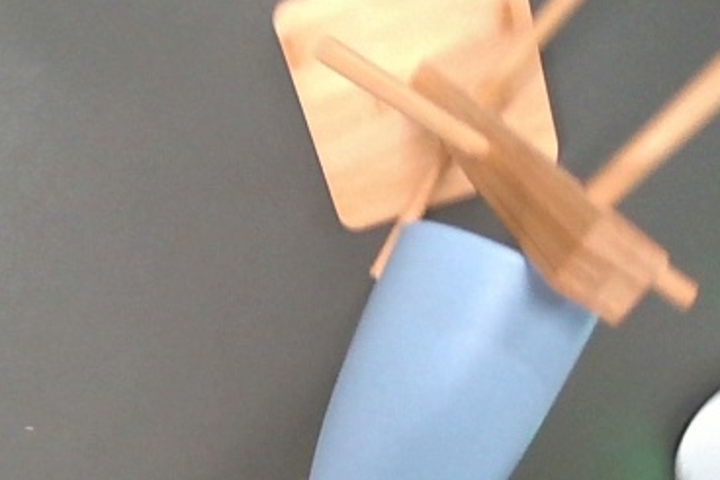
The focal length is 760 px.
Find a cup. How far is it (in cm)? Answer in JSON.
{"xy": [466, 347], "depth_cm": 23.9}
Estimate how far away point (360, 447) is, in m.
0.249
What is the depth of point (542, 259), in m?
0.225
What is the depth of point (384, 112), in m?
0.513
